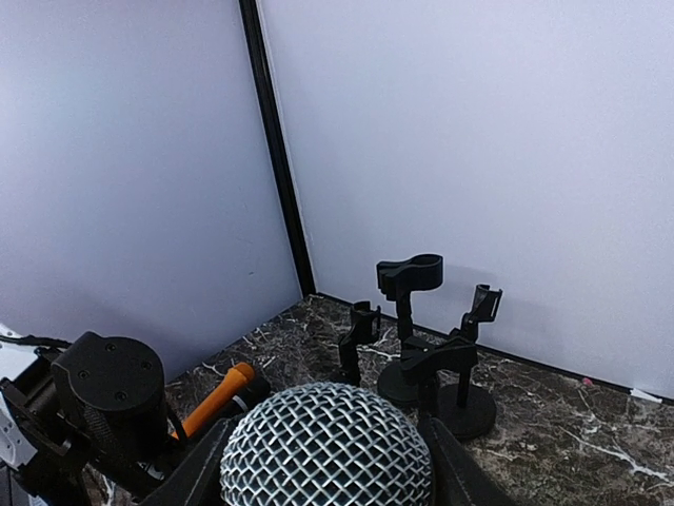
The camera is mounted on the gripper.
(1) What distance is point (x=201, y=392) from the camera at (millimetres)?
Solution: 660 millimetres
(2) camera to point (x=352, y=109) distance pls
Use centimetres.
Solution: 67.4 centimetres
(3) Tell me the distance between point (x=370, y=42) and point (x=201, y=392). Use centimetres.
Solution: 74.6 centimetres
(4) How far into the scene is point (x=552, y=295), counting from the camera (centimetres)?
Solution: 52.3 centimetres
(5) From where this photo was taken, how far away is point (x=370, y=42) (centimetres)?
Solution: 58.0 centimetres
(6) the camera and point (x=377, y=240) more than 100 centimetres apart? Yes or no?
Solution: no
